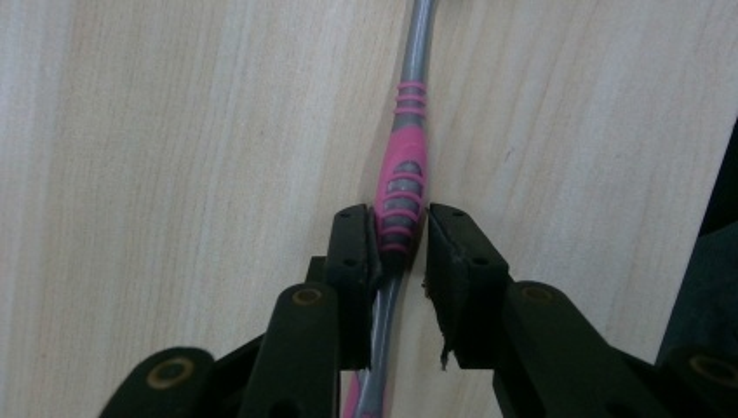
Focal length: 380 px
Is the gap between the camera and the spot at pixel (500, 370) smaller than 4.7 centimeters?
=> No.
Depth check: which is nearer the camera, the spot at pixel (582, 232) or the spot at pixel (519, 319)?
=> The spot at pixel (519, 319).
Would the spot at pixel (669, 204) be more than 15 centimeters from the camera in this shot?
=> No.
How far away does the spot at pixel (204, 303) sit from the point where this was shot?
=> 11.6 centimeters.
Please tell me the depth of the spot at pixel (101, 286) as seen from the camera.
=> 11.6 centimeters.
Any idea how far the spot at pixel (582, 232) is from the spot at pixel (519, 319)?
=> 6.1 centimeters.
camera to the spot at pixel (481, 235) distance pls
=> 7.8 centimeters.
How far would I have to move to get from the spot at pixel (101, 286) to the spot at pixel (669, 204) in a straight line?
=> 17.1 centimeters.
